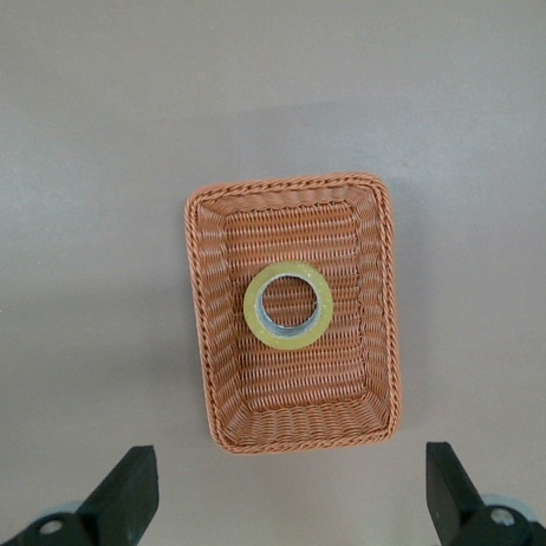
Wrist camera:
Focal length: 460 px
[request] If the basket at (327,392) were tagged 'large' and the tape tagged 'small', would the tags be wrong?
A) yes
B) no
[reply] B
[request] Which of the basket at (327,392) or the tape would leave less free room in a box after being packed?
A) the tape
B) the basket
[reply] B
